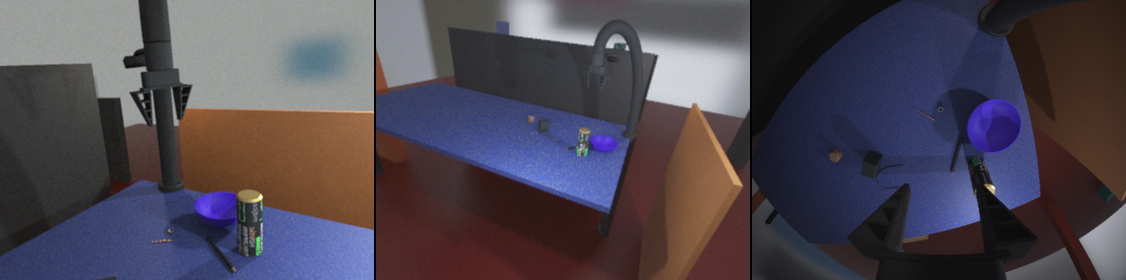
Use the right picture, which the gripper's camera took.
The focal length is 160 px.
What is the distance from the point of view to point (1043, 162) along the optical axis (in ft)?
4.846

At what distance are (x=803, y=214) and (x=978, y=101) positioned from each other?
1.120 m

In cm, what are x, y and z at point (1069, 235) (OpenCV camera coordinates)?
(147.5, 110.6, 118.9)

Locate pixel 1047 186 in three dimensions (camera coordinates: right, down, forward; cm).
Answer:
(133.3, 56.9, 162.1)

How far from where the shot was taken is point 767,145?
48.1cm

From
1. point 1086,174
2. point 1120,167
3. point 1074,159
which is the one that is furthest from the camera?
point 1086,174

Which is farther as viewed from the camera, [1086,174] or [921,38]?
[1086,174]

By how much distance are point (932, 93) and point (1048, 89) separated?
63.4 centimetres

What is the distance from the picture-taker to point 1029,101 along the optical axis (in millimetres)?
959

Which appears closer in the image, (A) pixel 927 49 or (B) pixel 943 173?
(A) pixel 927 49

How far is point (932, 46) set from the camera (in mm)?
346

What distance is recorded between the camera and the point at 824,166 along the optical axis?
50.4 centimetres

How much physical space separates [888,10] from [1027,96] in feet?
3.213

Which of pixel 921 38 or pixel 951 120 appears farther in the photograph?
pixel 951 120

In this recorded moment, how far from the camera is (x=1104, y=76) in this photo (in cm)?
27.1

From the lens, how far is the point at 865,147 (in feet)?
1.523

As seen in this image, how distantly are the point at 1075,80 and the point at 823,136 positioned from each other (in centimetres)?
92.4

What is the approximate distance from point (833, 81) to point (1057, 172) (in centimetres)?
212.9

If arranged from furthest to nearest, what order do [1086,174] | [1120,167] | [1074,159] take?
[1086,174]
[1074,159]
[1120,167]

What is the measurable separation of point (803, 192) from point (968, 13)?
0.980 metres

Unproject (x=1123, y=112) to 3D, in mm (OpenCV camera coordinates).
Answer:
(529, -81, 239)

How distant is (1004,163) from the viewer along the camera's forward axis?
18.78 inches

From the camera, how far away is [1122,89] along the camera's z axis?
8.66 inches
